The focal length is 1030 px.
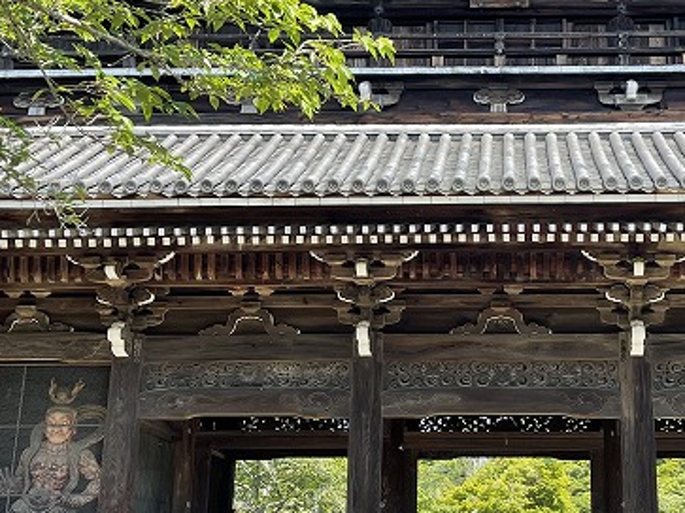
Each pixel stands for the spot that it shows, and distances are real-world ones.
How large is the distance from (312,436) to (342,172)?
496 centimetres

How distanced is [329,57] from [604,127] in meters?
5.07

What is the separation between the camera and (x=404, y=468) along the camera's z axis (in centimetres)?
1321

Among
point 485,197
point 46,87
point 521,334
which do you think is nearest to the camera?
point 485,197

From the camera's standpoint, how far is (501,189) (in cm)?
862

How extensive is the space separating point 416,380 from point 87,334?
11.3 ft

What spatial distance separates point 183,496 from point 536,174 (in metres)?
6.20

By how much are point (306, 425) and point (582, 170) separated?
18.7ft

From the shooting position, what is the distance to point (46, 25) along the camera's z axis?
7.18 metres

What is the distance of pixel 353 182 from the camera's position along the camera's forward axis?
29.5 ft

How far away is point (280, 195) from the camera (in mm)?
8941

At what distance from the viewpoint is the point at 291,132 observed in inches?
461

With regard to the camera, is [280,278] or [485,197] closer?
[485,197]

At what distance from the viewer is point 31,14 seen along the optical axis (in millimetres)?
6929

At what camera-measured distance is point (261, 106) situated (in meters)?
7.90

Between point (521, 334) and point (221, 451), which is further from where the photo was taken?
point (221, 451)

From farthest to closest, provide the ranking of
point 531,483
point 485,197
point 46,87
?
point 531,483, point 46,87, point 485,197

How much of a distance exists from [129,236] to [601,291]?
4.53 metres

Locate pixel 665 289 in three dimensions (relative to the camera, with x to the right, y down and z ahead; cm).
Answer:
(314, 33, 973)

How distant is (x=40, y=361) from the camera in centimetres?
1120

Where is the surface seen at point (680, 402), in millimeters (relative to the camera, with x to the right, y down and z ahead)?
(3333, 1454, 9900)

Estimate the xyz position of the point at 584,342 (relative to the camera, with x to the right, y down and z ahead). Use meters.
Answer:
(2.41, 0.86, 10.09)
